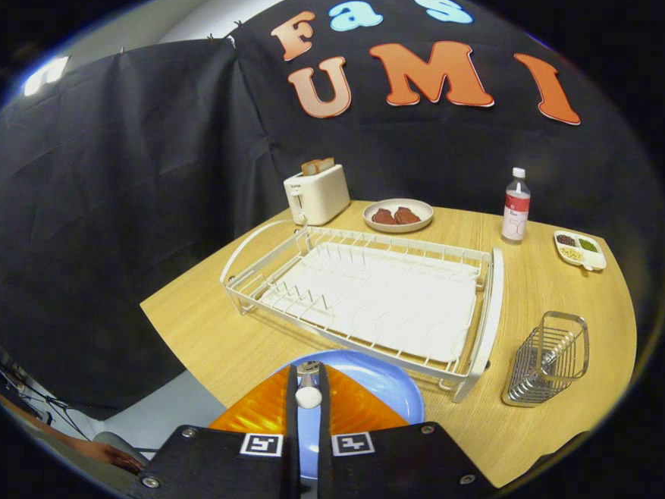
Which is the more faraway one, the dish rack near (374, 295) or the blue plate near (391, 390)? It would be the dish rack.
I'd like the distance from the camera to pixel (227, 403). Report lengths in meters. About 0.236 meters from the camera.
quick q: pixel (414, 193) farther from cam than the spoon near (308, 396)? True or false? True.
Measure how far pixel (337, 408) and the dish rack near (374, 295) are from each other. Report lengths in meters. About 0.321 meters apart.
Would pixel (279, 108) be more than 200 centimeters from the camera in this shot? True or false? False.
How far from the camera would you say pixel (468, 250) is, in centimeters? Estimated at 34.8 centimeters.
